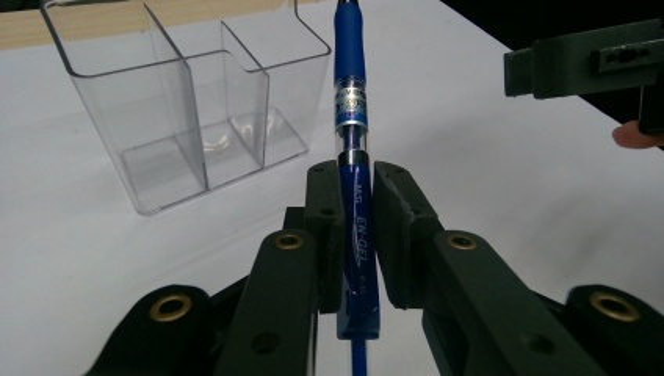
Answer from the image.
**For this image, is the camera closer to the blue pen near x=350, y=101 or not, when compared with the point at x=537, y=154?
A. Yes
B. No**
A.

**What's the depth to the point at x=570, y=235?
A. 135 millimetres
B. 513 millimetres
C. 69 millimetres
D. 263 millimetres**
D.

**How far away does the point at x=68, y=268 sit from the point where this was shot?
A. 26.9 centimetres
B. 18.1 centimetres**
B.

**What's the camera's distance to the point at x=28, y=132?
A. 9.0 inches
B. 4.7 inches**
A.

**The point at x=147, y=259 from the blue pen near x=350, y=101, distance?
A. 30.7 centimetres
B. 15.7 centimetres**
B.

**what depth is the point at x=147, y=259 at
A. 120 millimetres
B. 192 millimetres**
B.

